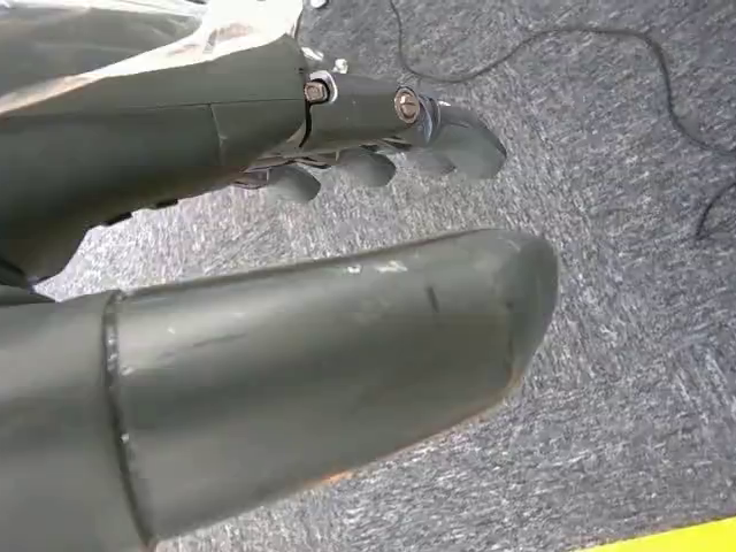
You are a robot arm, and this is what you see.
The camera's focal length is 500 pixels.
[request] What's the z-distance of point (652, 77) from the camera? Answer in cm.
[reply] 58.9 cm
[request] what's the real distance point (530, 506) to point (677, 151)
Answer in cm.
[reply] 43.9 cm
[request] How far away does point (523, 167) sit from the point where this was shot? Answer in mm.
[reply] 647 mm
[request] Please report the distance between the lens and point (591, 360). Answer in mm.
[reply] 553 mm
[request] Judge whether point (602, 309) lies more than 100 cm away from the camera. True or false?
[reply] false
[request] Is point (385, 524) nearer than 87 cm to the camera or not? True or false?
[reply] true
